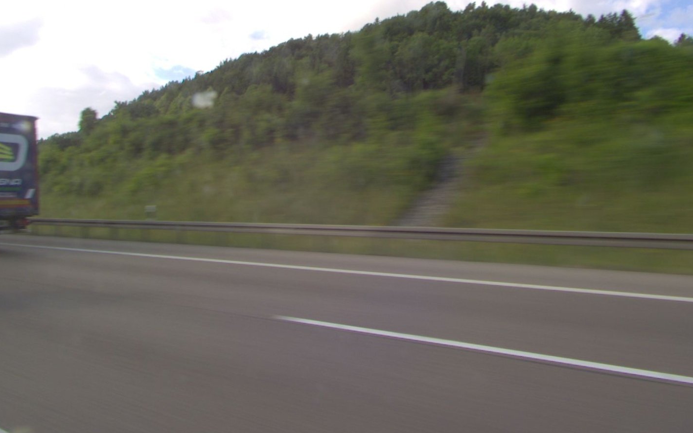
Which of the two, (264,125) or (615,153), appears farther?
(264,125)

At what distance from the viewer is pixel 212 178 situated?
90.9 ft

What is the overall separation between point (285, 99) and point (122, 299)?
25.6 m

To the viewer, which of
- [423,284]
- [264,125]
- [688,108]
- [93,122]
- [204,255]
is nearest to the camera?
[423,284]

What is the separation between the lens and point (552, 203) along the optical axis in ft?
55.5

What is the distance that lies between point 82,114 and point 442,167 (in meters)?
36.9

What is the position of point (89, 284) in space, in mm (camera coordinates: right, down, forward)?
(-4693, 1196, 8557)

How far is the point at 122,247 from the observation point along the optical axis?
1558 centimetres

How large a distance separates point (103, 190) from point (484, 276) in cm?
2829

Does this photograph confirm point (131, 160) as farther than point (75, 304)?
Yes

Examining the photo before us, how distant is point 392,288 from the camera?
8376 millimetres

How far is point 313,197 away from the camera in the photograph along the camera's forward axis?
21753 millimetres

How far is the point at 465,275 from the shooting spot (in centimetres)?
980

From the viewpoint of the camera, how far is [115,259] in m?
12.5

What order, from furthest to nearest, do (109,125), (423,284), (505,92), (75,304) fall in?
(109,125)
(505,92)
(423,284)
(75,304)

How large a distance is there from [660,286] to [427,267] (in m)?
4.30

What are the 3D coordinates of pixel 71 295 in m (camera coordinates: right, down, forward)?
(-4.48, 1.24, 7.65)

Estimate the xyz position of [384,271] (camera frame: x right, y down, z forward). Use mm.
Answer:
(790, 1114, 10366)

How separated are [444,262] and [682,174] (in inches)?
414

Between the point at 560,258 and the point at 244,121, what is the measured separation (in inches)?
1019

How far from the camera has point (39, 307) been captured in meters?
6.80

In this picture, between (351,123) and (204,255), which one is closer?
(204,255)

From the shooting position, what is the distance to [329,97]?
31.8 meters
